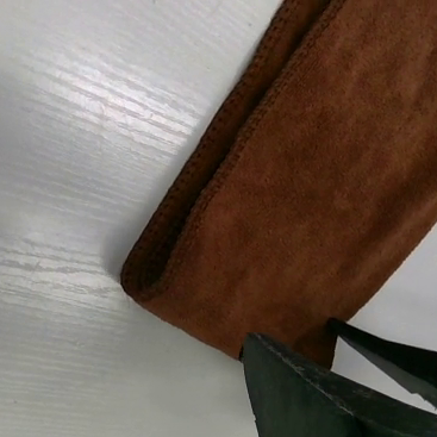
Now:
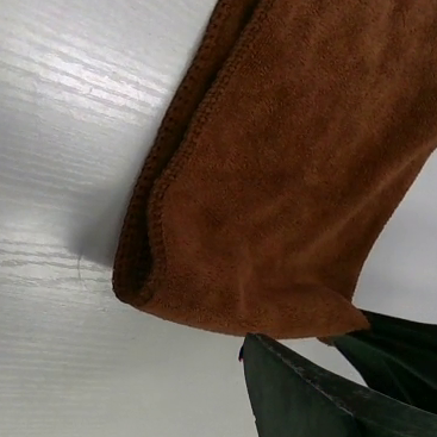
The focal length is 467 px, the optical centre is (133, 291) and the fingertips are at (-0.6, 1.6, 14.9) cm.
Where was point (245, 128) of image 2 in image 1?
[284, 147]
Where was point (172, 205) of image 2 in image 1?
[211, 215]
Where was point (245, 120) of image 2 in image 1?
[285, 140]
